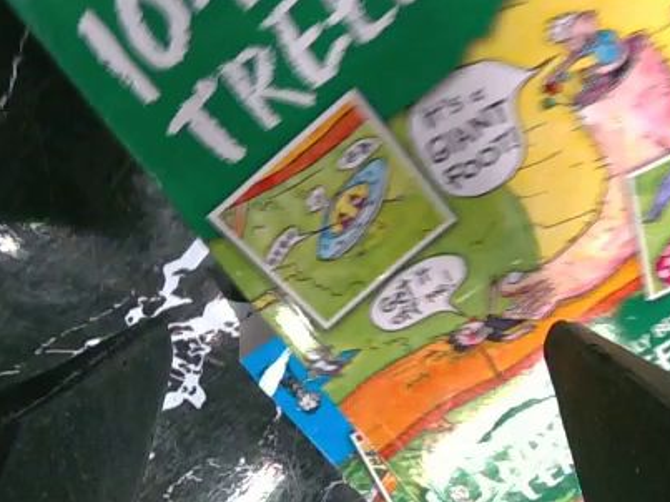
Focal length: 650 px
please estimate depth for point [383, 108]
Around 12.7 cm.
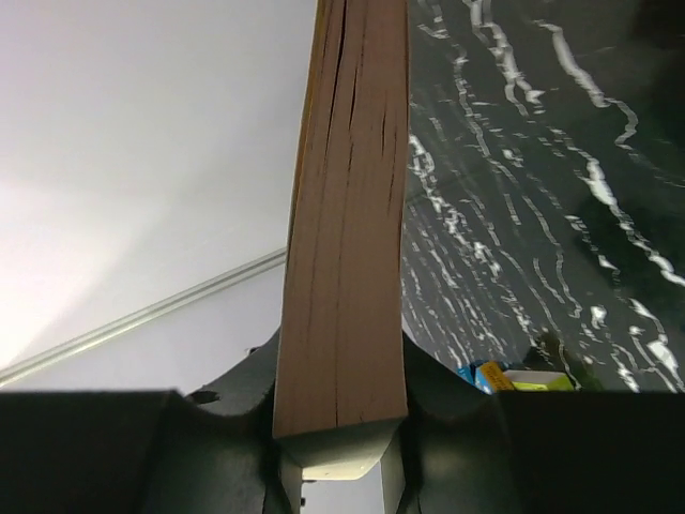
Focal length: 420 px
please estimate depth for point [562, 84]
Around 23.6 cm.
